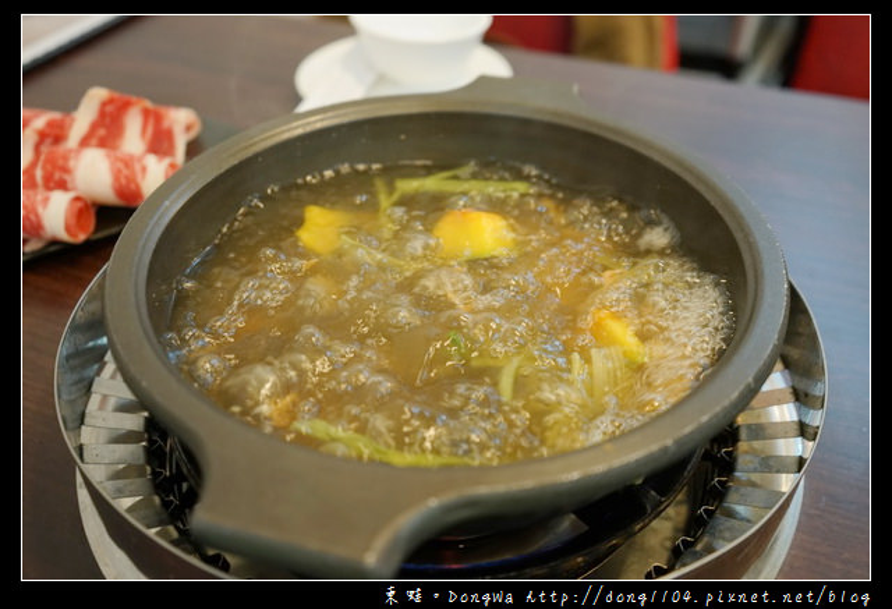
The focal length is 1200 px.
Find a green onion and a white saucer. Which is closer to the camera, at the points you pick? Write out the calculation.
Green onion: pixel (374, 446), depth: about 38.0 cm
White saucer: pixel (364, 81), depth: about 63.5 cm
Compare the depths: 38.0 < 63.5
Closer: green onion
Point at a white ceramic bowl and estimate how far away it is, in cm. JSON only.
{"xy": [421, 46], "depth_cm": 60.5}
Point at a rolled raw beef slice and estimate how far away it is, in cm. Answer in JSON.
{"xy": [102, 173], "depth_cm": 53.4}
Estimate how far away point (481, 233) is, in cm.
45.6
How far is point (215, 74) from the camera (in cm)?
65.8
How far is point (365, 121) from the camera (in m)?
0.472
